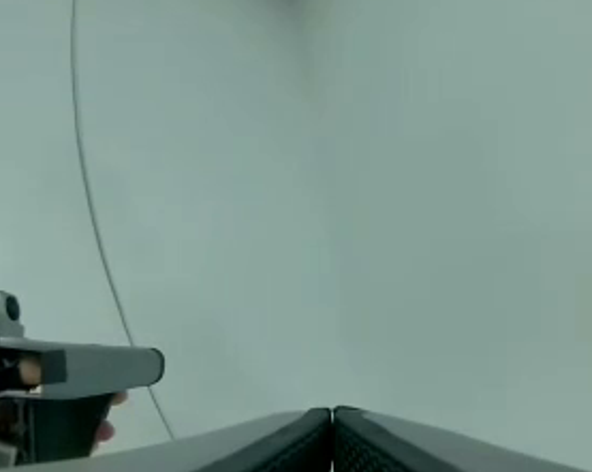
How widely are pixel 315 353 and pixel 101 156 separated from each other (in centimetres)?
90.5

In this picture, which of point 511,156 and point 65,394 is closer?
point 65,394

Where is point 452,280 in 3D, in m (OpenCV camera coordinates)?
(0.404, 0.118, 0.771)

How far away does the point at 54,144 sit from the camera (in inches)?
30.82

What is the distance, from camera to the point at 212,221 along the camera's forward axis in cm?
98.1

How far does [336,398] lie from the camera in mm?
1068

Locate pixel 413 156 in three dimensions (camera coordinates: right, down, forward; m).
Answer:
(0.332, -0.228, 0.863)

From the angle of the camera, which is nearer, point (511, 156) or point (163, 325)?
point (511, 156)

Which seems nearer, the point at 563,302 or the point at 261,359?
the point at 563,302

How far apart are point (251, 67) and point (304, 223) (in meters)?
0.64

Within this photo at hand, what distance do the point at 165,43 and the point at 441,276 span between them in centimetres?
116.3

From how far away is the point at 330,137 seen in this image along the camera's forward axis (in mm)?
1189

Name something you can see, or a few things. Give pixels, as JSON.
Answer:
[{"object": "thin cable", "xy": [78, 127]}]

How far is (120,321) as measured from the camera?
799 millimetres

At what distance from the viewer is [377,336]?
3.328 ft

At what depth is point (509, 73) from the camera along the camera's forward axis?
1.965 feet

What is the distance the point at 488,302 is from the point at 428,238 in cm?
23.7

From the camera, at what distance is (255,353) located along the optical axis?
3.165 feet
